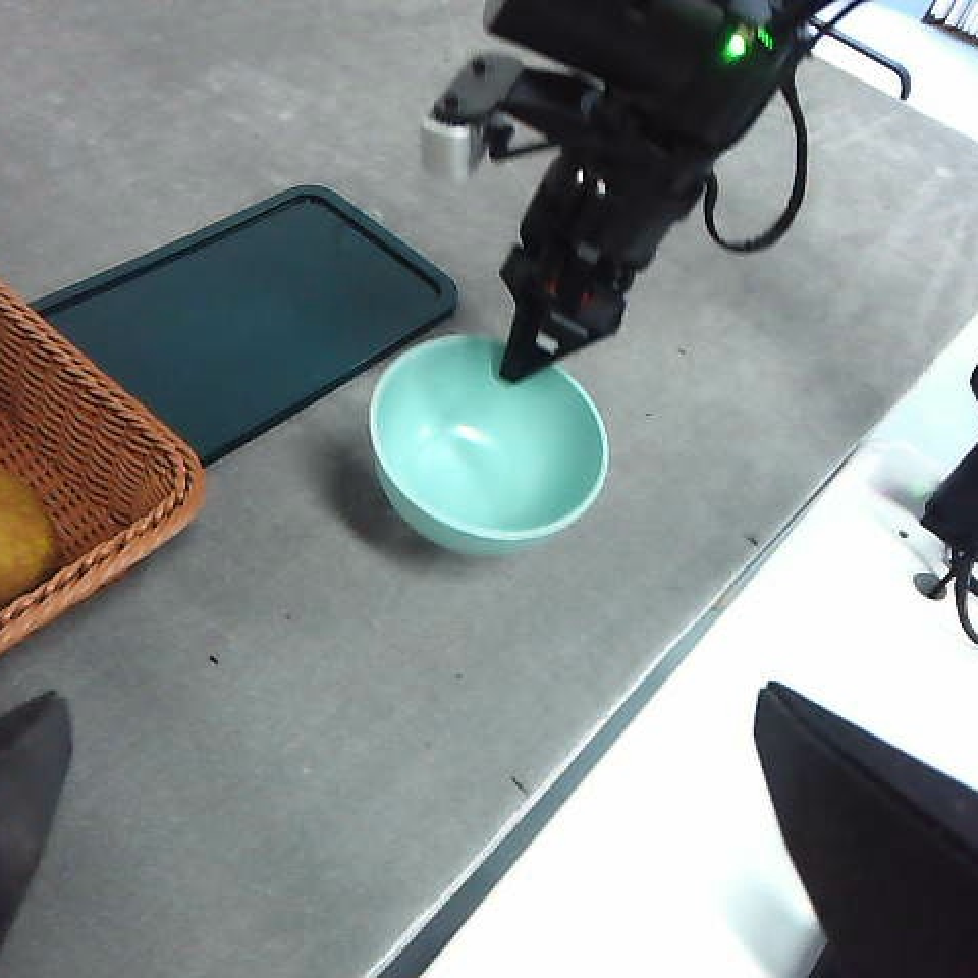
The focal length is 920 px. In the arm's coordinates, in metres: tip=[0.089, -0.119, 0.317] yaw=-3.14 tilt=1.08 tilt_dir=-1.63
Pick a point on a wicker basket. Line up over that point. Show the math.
Wicker basket: at (58, 437)
Spot straight below the gripper: below the picture
Error right in the picture ~ -0.165 m
Error up in the picture ~ 0.285 m
Picture right, in the arm's axes = (cos(yaw), sin(yaw)) = (cos(-3.14), sin(-3.14)) = (-1.000, -0.002)
Picture up, in the arm's axes = (-sin(yaw), cos(yaw)) = (0.002, -1.000)
Move = error right * picture right + error up * picture up = -0.165 * (-1.000, -0.002) + 0.285 * (0.002, -1.000) = (0.166, -0.285) m
New position = tip + move = (0.089, -0.119) + (0.166, -0.285) = (0.255, -0.404) m
Length of the move = sqrt(0.166**2 + (-0.285)**2) = 0.330 m
Lined up before the move (within 0.02 m)? 0.330 >= 0.02, so no
